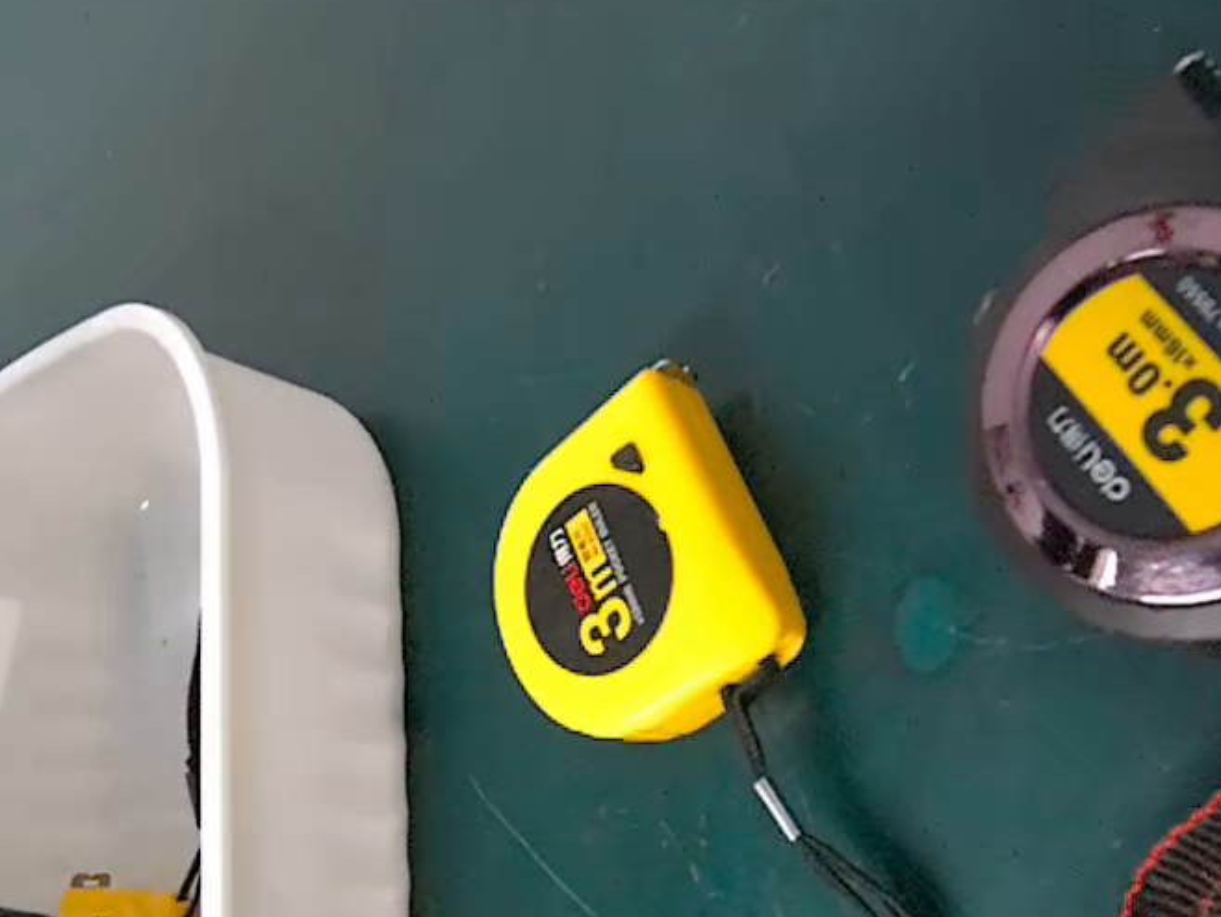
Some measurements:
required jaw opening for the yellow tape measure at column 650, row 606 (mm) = 55
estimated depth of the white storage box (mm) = 401
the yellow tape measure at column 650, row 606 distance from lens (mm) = 233
